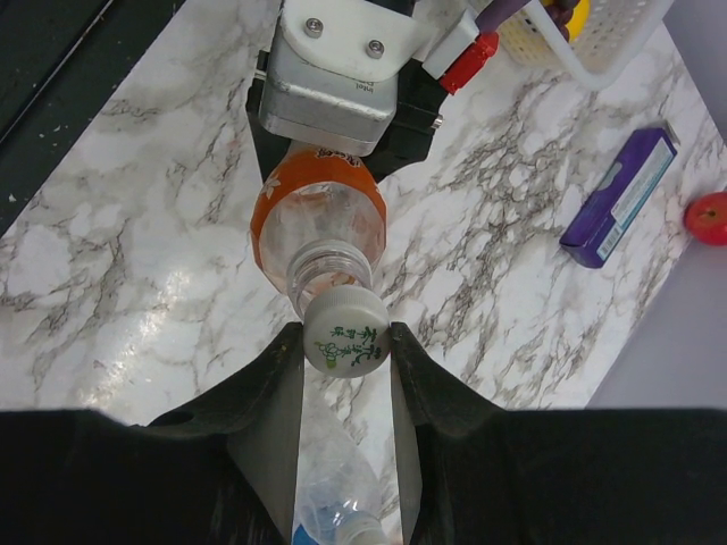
Input: Imagine a barrier running down the left edge of the frame. Which would be nearer to it sideways, the white cap at (347, 318) or the red apple?
Output: The white cap
Input: If the white cap at (347, 318) started tipping sideways toward the red apple, which side of the white cap at (347, 318), right or left as the camera sees it, would need a brace?
Output: Right
